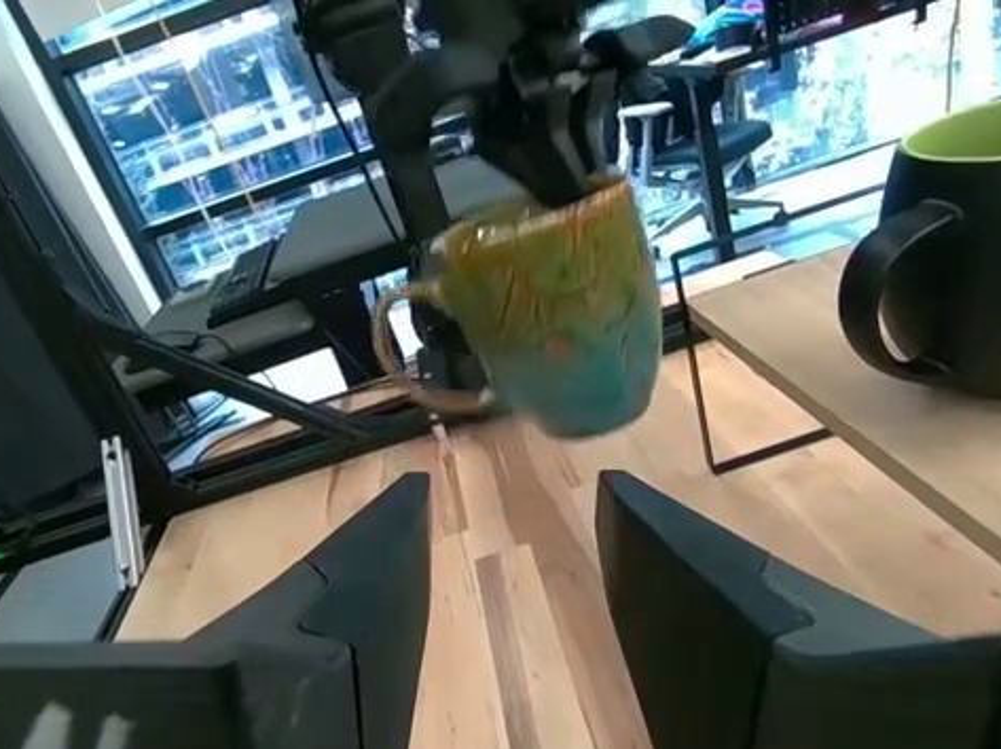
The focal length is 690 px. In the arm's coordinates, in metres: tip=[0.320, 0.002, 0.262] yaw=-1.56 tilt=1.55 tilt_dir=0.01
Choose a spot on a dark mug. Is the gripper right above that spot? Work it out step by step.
Dark mug: at (983, 273)
Spot straight below the gripper: below the image
Offset right in the image ≈ 0.177 m
Offset up in the image ≈ 0.153 m
Image right, in the arm's axes = (cos(yaw), sin(yaw)) = (cos(-1.56), sin(-1.56)) = (0.011, -1.000)
Image up, in the arm's axes = (-sin(yaw), cos(yaw)) = (1.000, 0.011)
Move = offset right × image right + offset up × image up = 0.177 × (0.011, -1.000) + 0.153 × (1.000, 0.011) = (0.155, -0.175) m
New position = tip + move = (0.320, 0.002) + (0.155, -0.175) = (0.475, -0.173) m
Length of the move = √(0.155² + (-0.175)²) = 0.234 m
Lined up (within 0.02 m)? 0.234 ≥ 0.02, so no
